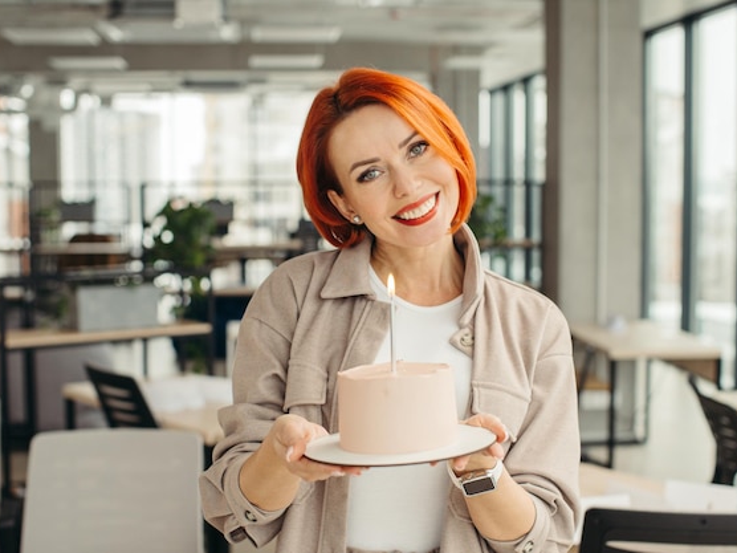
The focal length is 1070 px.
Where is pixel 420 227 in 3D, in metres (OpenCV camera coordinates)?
(0.07, -0.06, 1.34)

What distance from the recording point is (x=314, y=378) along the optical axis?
1.37m

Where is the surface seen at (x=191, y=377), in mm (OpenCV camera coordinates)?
(-749, 427, 4533)

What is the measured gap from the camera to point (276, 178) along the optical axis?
42.8 feet

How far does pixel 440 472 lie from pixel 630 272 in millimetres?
5610

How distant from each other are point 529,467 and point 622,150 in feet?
18.5

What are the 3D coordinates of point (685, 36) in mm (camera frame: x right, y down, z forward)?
(2649, -2002, 8944)

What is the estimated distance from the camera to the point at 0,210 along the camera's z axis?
41.6 feet

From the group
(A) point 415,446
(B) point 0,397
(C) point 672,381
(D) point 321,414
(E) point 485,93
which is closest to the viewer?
(A) point 415,446

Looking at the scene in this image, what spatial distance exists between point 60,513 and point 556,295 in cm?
467

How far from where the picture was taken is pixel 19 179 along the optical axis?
13107 mm

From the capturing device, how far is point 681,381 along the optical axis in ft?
28.1

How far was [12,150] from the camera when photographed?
13.0m

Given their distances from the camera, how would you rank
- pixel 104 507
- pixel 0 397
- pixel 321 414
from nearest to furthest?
pixel 321 414, pixel 104 507, pixel 0 397

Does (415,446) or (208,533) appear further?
(208,533)

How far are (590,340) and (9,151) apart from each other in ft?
30.0

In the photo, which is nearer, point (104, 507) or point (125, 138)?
point (104, 507)

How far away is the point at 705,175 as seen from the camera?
859cm

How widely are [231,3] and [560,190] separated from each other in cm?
525

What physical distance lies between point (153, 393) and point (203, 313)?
1.66 meters

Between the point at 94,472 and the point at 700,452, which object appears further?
the point at 700,452

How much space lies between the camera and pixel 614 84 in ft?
22.1

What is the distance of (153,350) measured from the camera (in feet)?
34.1
